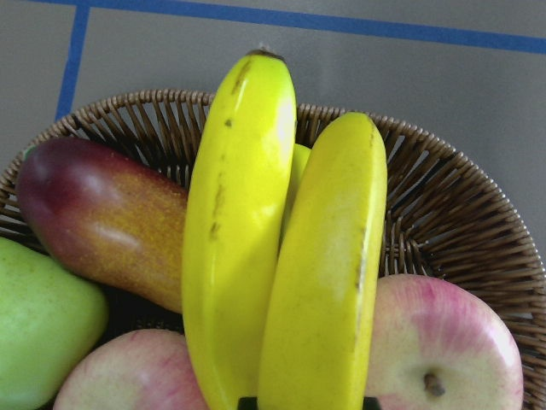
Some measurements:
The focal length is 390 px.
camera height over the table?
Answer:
The camera is at 25.1 cm.
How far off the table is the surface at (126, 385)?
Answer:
It's 8.2 cm up.
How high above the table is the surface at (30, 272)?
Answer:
Its height is 6.6 cm.
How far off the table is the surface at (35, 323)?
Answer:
It's 7.8 cm up.
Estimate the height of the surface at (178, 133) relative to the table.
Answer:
It's 2.8 cm up.
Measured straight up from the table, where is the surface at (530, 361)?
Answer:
It's 4.1 cm up.
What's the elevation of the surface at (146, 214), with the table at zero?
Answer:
Its height is 6.6 cm.
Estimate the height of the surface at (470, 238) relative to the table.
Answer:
Its height is 2.8 cm.
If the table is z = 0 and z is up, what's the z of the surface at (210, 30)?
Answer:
It's 0.0 cm up.
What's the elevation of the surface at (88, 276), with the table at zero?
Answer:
It's 5.7 cm up.
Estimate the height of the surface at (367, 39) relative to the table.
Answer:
Its height is 0.0 cm.
